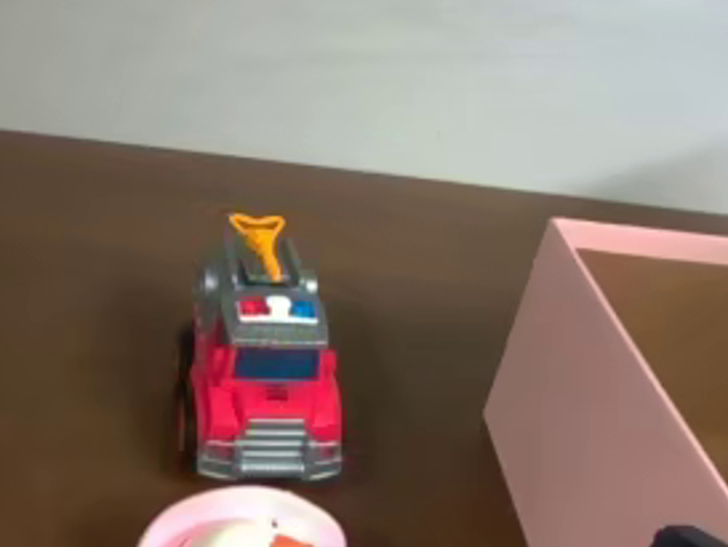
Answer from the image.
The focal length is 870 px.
Q: Estimate, in the real 3D scene, the distance from the point at (153, 292) to the point at (97, 334). Reply in plain English.
A: The distance separating the point at (153, 292) and the point at (97, 334) is roughly 5.0 centimeters.
Q: Range to the point at (97, 334)? Reply in plain English.
A: The camera is separated from the point at (97, 334) by 40.7 centimeters.
Q: In this picture, how far from the camera is the point at (358, 289)? Reply in plain English.
A: Looking through the camera, the point at (358, 289) is about 49.2 centimeters away.
